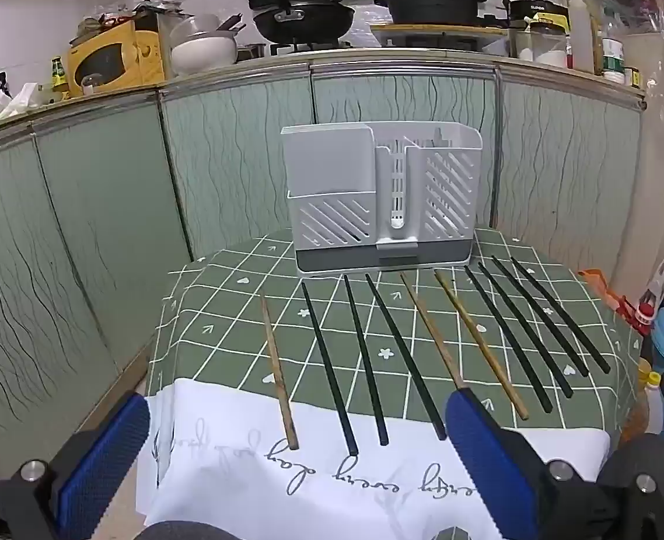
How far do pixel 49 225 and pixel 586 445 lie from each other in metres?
0.896

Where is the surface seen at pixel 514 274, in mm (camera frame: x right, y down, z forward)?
(255, 2, 453)

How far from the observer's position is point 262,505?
0.710ft

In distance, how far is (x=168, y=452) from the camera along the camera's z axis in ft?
0.856

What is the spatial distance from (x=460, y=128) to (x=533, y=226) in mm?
533

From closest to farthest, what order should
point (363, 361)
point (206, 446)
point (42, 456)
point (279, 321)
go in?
point (206, 446), point (363, 361), point (279, 321), point (42, 456)

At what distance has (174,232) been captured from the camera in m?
1.026

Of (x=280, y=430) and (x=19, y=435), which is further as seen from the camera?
(x=19, y=435)

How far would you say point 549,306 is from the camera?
38.3 centimetres

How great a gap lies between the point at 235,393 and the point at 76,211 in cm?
63.4

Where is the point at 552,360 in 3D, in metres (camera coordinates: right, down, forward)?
(0.223, 0.085, 0.302)

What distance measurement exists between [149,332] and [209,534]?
84.8 cm

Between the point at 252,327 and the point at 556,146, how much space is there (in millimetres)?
817

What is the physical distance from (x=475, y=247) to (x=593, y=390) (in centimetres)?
30.1

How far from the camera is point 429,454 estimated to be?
9.26 inches

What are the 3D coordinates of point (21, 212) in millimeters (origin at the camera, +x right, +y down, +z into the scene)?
(-585, -126, 489)

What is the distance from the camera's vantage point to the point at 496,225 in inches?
33.67

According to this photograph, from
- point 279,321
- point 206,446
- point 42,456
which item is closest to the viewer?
point 206,446

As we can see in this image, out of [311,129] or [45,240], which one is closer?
[311,129]

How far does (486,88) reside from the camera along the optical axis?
2.332 ft

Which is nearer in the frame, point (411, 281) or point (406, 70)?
point (411, 281)

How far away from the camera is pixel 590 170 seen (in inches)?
28.35

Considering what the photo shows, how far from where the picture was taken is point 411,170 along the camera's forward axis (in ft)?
1.325
